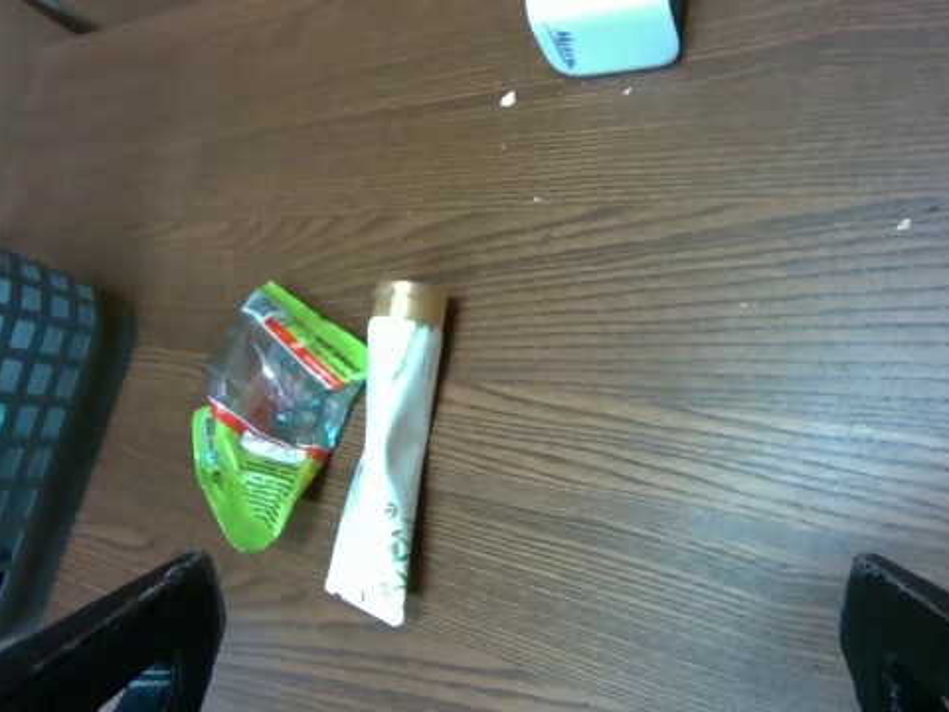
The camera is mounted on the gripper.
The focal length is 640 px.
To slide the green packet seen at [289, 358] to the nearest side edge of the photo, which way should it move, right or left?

left

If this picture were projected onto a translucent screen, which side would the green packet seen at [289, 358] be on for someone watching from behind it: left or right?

right

